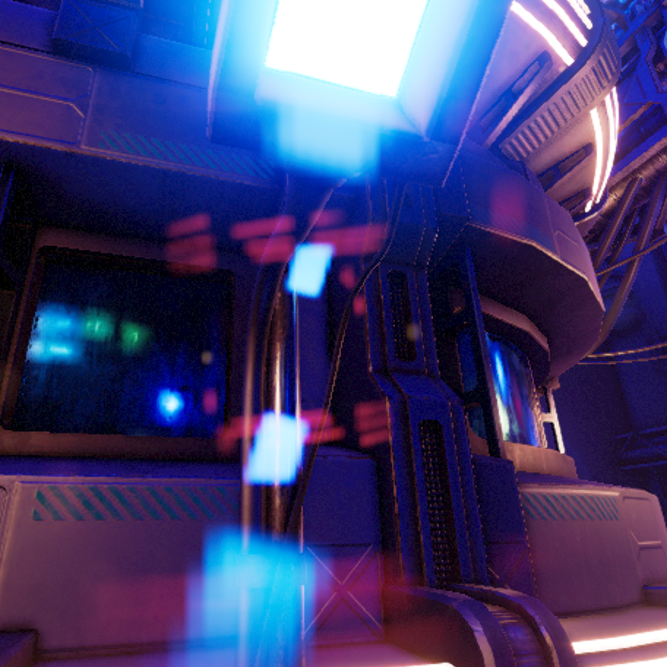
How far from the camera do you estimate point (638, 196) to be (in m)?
9.37

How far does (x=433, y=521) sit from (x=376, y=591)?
0.39 meters

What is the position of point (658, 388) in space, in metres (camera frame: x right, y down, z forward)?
(21.42, 3.70, 32.94)

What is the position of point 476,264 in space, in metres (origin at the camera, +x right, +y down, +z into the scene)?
(1.05, -0.51, 3.61)

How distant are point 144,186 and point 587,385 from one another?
35870mm

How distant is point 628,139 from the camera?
8979mm

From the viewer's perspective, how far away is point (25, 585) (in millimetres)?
1665

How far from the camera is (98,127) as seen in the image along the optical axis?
2.54 metres

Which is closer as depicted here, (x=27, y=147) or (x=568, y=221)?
(x=27, y=147)

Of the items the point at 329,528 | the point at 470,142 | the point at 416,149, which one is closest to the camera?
the point at 416,149

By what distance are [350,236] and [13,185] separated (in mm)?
1889

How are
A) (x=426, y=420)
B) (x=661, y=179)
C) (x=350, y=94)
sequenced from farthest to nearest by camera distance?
(x=661, y=179)
(x=426, y=420)
(x=350, y=94)

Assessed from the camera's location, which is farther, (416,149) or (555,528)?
(555,528)

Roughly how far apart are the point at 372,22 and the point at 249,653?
3.93 feet

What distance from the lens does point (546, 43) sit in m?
3.94

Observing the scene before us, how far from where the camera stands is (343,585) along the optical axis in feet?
6.41

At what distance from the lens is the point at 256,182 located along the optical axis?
278cm

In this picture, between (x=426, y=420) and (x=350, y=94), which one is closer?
(x=350, y=94)

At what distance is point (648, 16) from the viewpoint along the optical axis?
8.32m

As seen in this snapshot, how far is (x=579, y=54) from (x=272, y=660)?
485 cm

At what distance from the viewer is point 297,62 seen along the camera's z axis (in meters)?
0.77

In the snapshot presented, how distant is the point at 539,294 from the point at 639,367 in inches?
1390

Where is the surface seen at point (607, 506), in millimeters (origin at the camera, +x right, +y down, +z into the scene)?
(1642, 1052, 2951)
